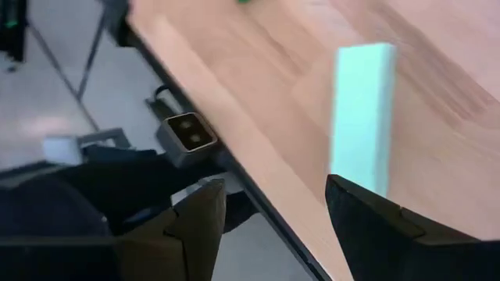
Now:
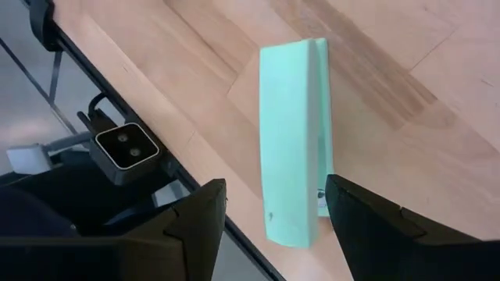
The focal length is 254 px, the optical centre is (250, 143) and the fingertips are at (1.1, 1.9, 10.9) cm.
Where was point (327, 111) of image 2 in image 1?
[390, 110]
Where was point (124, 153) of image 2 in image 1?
[187, 138]
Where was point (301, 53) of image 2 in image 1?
[377, 56]
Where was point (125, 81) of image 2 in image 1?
[189, 75]
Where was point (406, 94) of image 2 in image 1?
[467, 97]
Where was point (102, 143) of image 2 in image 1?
[172, 126]
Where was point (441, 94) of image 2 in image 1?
out of view
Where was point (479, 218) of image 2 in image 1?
out of view
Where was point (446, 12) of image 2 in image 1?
out of view
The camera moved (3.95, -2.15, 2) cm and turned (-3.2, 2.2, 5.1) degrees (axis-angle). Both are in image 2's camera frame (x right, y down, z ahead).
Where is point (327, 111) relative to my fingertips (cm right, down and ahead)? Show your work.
In image 1: (390, 110)
Lens distortion: small
Without the rotation = (390, 110) rotated by (3.2, -2.2, -5.1) degrees = (375, 84)
Shift in x = 375 - 327 = 48 px
Pixels from centre = 375 - 250 = 125 px
Depth = (focal length * move right - pixels from centre * move ahead) / shift = (254 * 3.95 - 125 * 2) / 48 = (1003.3 - 250) / 48 = 753.3 / 48 = 15.7 cm
Right of the camera = (x - centre x) * depth / focal length = (327 - 250) * 15.7 / 254 = 4.8 cm
Down from the camera = (y - centre y) * depth / focal length = (111 - 143) * 15.7 / 254 = -2.0 cm
Offset = (right, down, depth) - fingertips = (4.8, -2.0, 15.7) - (1.1, 1.9, 10.9) = (3.7, -3.9, 4.8) cm
Is that point where the fingertips would close? no
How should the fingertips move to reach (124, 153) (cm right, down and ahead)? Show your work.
In image 1: (187, 138)
Lens distortion: small
Without the rotation = (187, 138) rotated by (3.2, -2.2, -5.1) degrees = (176, 130)
Shift in x = 176 - 124 = 52 px
Pixels from centre = 176 - 250 = -74 px
Depth = (focal length * move right - pixels from centre * move ahead) / shift = (254 * 3.95 - (-74) * 2) / 52 = (1003.3 - (-148)) / 52 = 1151.3 / 52 = 22.1 cm
Right of the camera = (x - centre x) * depth / focal length = (124 - 250) * 22.1 / 254 = -11.0 cm
Down from the camera = (y - centre y) * depth / focal length = (153 - 143) * 22.1 / 254 = 0.9 cm
Offset = (right, down, depth) - fingertips = (-11.0, 0.9, 22.1) - (1.1, 1.9, 10.9) = (-12.1, -1.0, 11.2) cm
Is that point where the fingertips would close? no
